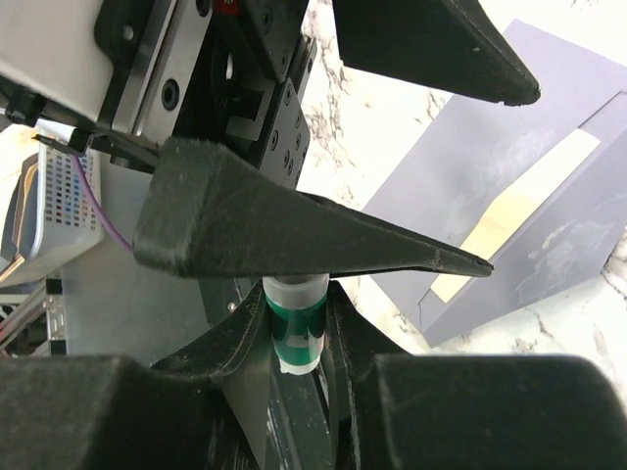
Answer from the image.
nearer item, the spot at x=425, y=113 vs the spot at x=349, y=330 = spot at x=349, y=330
camera depth of the spot at x=426, y=37 (cm) = 12.9
front-most of the spot at x=511, y=181, the spot at x=247, y=31 = spot at x=247, y=31
closest between the spot at x=576, y=183 and the spot at x=5, y=330 = spot at x=576, y=183
point-to-point distance the spot at x=425, y=113–the spot at x=511, y=181 (cm) = 9.1
